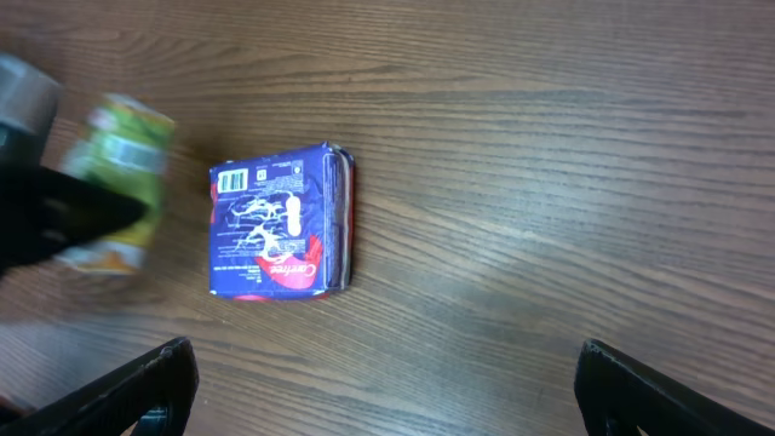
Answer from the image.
Q: If the purple packet located at (x=281, y=219) and the pale green packet located at (x=116, y=158) traded places, would the pale green packet located at (x=116, y=158) then be on the right or left of the purple packet located at (x=281, y=219) in the photo?
A: right
Q: Cropping steadily from the right border, which object starts losing pixels first: the pale green packet located at (x=116, y=158) or the purple packet located at (x=281, y=219)?
A: the purple packet
